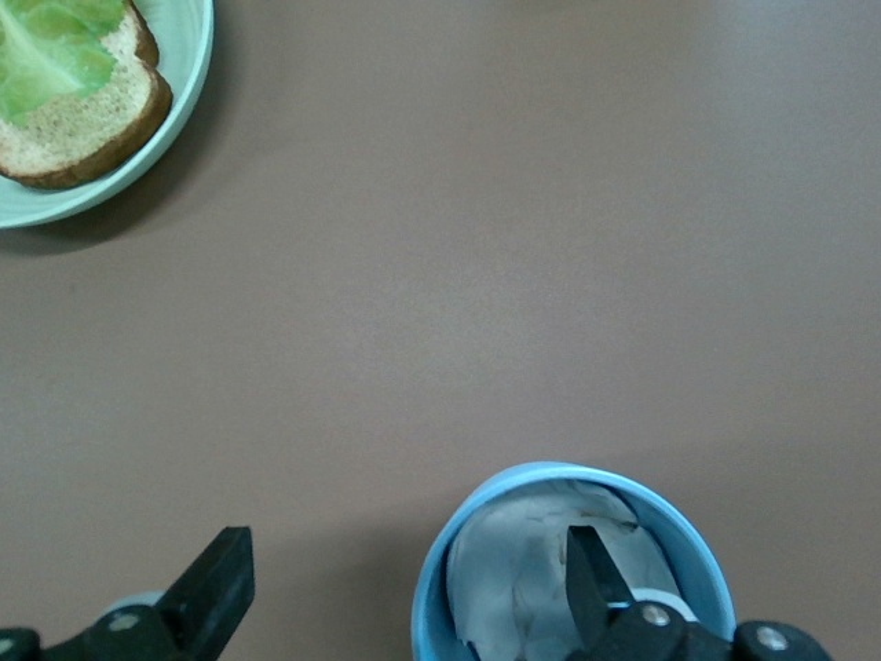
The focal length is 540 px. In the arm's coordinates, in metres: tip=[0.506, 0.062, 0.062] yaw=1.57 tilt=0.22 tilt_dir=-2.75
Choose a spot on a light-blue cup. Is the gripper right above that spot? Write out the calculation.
Light-blue cup: pixel (702, 585)
Where the gripper would land: (435, 497)
Offset right in the image ≈ 0.089 m
Offset up in the image ≈ -0.016 m
Image right, in the arm's axes = (cos(yaw), sin(yaw)) = (cos(1.57), sin(1.57)) = (0.001, 1.000)
Image up, in the arm's axes = (-sin(yaw), cos(yaw)) = (-1.000, 0.001)
Move = offset right * image right + offset up * image up = 0.089 * (0.001, 1.000) + (-0.016) * (-1.000, 0.001) = (0.016, 0.089) m
Goal = tip + move = (0.506, 0.062) + (0.016, 0.089) = (0.522, 0.151) m
Distance to move = sqrt(0.016^2 + 0.089^2) = 0.090 m
Lined up (within 0.02 m)? 0.090 >= 0.02, so no
